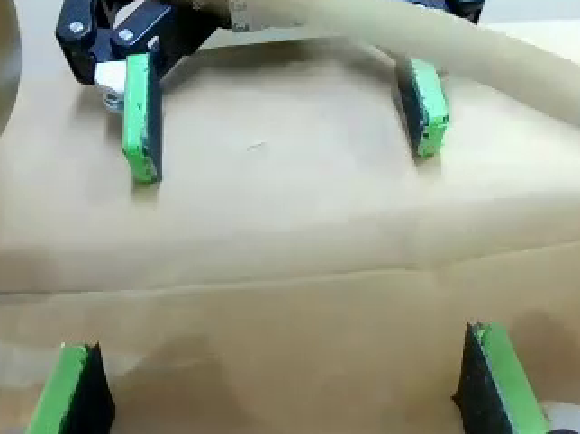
[INFO] sensor-to-point at [260, 213] distance: 7.8 in.
[INFO] how much farther the point at [469, 103] is than the point at [119, 278]: 1.6 in.
[INFO] the point at [170, 130] depth from viewpoint: 8.9 in.
